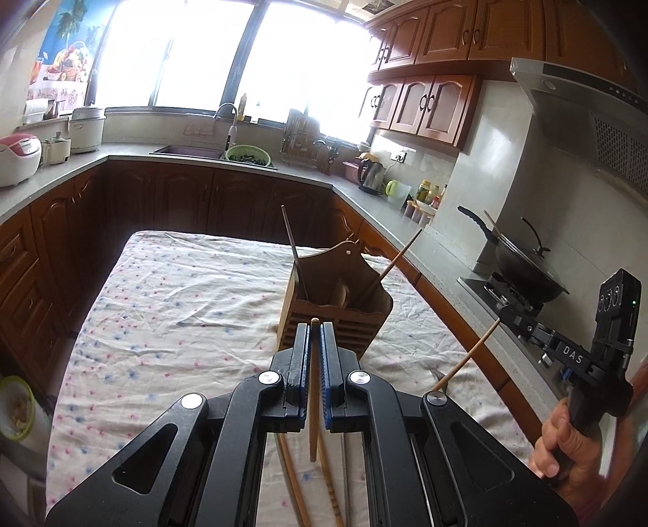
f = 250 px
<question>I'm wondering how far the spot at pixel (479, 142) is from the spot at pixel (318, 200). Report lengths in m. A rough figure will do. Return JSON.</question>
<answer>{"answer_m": 1.00}</answer>
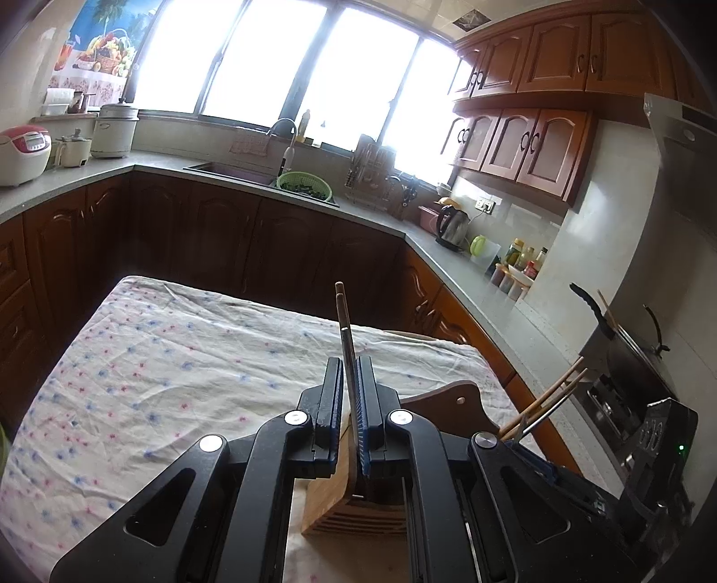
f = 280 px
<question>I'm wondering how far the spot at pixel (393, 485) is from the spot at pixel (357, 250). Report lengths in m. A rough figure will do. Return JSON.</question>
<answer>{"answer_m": 1.23}</answer>
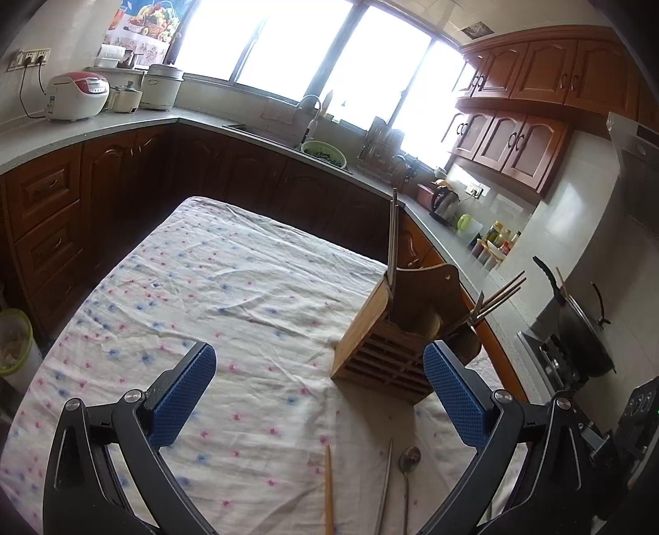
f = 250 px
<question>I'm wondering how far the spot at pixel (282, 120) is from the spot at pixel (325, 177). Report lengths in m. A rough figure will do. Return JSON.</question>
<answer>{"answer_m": 0.71}</answer>
